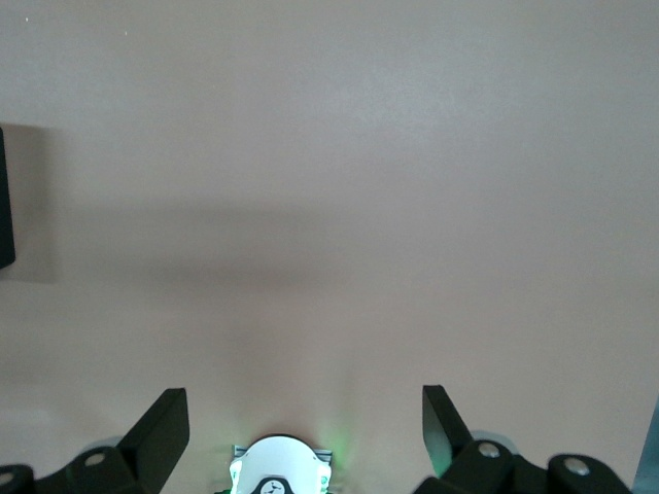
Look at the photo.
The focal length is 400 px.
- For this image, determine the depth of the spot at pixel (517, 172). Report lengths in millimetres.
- I'd say 608 mm.
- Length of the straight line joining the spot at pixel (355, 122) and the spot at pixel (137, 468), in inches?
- 21.6 in
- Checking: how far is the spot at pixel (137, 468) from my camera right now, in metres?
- Around 0.113 m.
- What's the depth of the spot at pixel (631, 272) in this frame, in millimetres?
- It's roughly 645 mm from the lens.
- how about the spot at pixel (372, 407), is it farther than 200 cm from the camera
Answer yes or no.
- no
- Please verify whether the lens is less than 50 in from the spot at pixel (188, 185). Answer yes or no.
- yes
